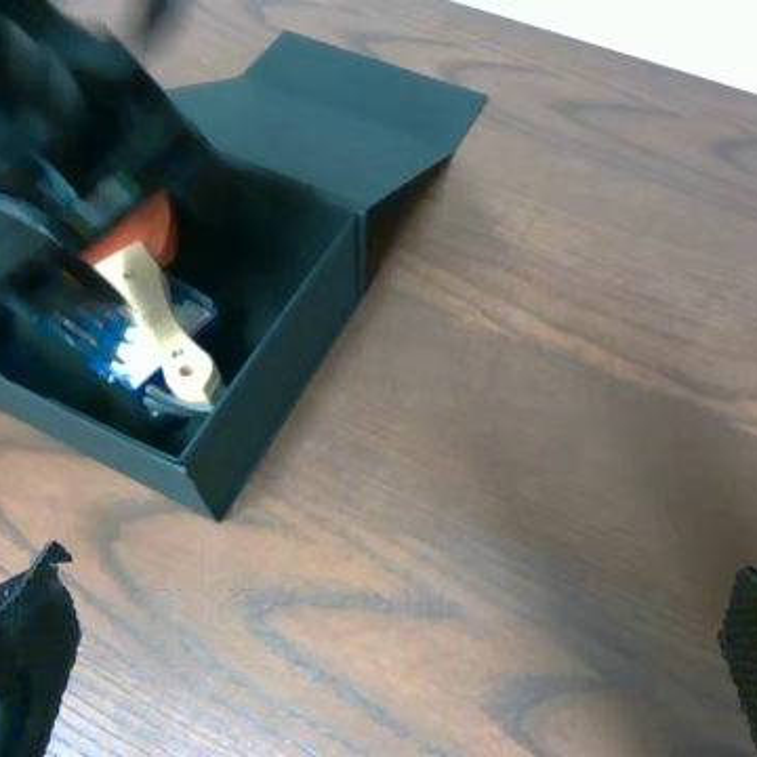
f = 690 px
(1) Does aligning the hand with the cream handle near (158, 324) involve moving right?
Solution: no
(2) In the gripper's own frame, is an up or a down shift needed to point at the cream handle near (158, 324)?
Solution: It's down.
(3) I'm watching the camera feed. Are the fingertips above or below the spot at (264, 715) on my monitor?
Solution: In the 2D image, the fingertips are above the spot at (264, 715).
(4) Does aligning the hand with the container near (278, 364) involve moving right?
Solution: no
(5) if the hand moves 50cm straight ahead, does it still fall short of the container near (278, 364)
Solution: no
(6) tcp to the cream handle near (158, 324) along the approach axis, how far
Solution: Still 299mm.
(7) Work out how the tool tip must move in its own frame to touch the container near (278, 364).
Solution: You'd move 65mm to the left, 79mm down and 271mm forward.
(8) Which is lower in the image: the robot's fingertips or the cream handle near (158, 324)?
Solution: In the image, the robot's fingertips appear lower than the cream handle near (158, 324).
